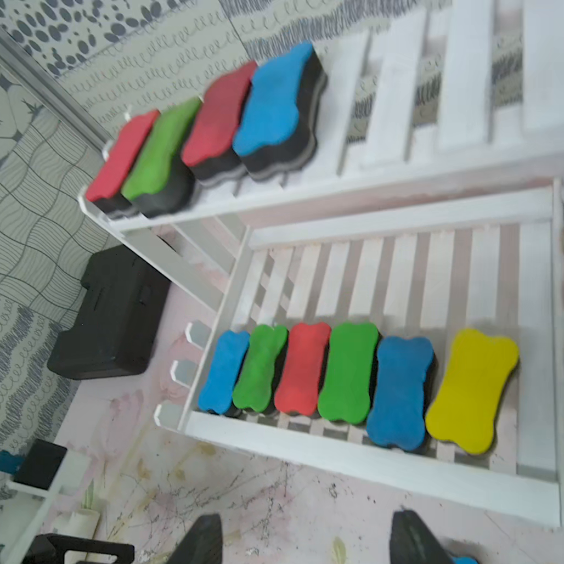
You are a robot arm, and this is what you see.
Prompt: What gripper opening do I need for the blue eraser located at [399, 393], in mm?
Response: 33 mm.

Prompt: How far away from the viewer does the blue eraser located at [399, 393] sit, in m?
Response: 0.242 m.

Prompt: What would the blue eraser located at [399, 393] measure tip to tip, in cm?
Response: 6.8 cm.

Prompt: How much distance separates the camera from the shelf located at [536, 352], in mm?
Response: 234 mm.

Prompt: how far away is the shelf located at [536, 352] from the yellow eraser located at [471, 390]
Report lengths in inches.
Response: 2.0 in.

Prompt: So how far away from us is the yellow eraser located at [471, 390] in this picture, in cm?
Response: 22.4 cm.

